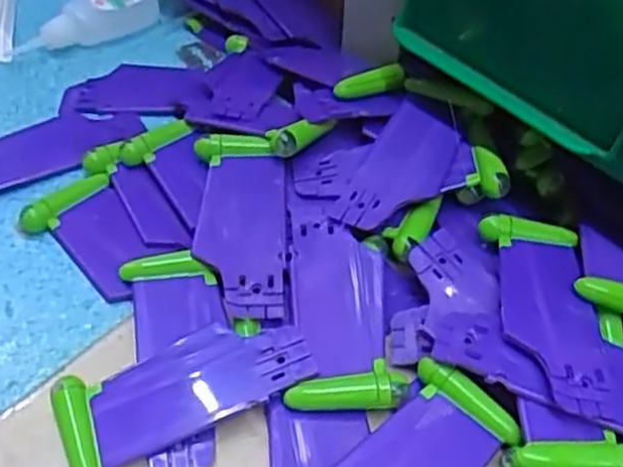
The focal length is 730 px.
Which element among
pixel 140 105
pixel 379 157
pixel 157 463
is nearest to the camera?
pixel 157 463

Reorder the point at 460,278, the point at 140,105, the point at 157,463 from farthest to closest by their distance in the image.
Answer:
the point at 140,105 > the point at 460,278 > the point at 157,463

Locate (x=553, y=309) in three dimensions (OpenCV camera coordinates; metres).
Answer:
(0.093, 0.029, 0.276)

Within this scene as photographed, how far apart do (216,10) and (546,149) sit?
209 mm

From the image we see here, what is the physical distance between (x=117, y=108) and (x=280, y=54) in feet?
0.296

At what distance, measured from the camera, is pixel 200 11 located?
0.429 m

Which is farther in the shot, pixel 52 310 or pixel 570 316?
pixel 52 310

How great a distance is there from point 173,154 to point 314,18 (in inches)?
7.24

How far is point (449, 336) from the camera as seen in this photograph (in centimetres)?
27.0

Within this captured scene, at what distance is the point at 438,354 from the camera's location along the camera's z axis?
0.266 metres

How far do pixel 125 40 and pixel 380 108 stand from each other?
169mm

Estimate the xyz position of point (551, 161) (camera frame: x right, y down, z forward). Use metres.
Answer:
(0.109, -0.032, 0.325)

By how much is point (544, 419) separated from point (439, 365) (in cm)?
4.1

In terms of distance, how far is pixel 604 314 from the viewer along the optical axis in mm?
285

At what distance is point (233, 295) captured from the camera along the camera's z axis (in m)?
0.292

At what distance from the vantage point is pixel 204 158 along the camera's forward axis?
330 millimetres

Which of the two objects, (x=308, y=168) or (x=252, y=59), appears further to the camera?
(x=252, y=59)

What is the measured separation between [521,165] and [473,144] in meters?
0.024

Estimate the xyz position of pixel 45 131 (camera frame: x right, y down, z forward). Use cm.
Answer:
(-13.3, -5.1, 37.2)

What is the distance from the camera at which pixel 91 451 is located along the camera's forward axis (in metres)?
0.260

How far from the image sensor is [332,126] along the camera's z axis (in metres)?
0.336

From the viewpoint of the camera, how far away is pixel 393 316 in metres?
0.293
